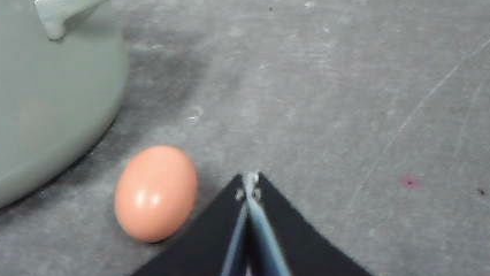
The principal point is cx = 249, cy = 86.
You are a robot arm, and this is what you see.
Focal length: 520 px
If the gripper's fingertips are the origin and the axes are the camera's (x forward, y right, z down), what are the egg's coordinates in centimeters?
(13.4, -4.8, 2.9)
